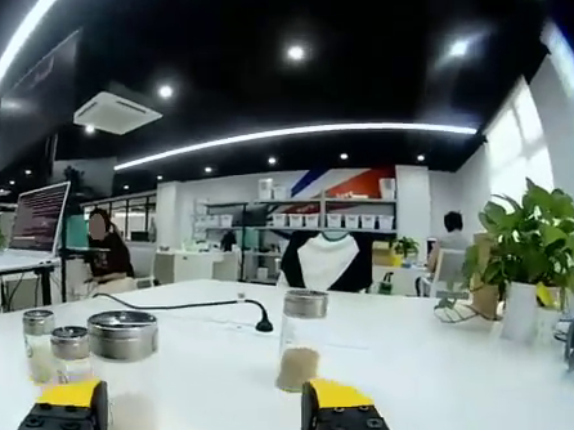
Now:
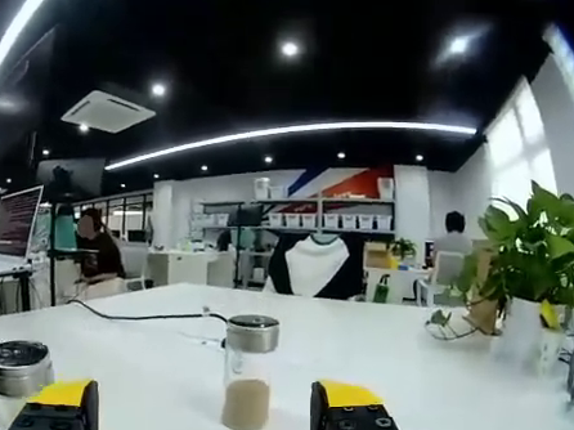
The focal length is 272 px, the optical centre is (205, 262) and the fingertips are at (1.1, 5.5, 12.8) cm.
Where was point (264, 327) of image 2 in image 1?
[320, 296]
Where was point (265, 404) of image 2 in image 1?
[311, 373]
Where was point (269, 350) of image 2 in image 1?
[321, 317]
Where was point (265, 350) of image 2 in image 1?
[318, 316]
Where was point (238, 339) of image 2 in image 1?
[295, 306]
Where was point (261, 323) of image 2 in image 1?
[316, 294]
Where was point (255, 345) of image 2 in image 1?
[309, 311]
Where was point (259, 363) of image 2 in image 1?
[307, 334]
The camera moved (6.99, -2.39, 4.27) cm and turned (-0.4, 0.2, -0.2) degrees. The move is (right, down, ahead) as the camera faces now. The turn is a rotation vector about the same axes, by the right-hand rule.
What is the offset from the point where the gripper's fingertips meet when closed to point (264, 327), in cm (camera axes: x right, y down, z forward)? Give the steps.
In image 1: (320, 296)
Lens distortion: too large to triangulate
Depth by eye ≈ 24.9 cm
Right of the camera ≈ 5.6 cm
Down from the camera ≈ 6.2 cm
From the fingertips = (right, down, depth) − fingertips = (5.6, 6.2, 24.9) − (1.1, 5.5, 12.8) = (4.5, 0.7, 12.1) cm
Would the fingertips close on that exact spot? no
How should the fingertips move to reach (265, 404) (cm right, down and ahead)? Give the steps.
In image 1: (311, 373)
Lens distortion: too large to triangulate
Depth by eye ≈ 26.0 cm
Right of the camera ≈ 6.6 cm
Down from the camera ≈ 15.4 cm
From the fingertips = (right, down, depth) − fingertips = (6.6, 15.4, 26.0) − (1.1, 5.5, 12.8) = (5.5, 9.9, 13.2) cm
Would the fingertips close on that exact spot? no
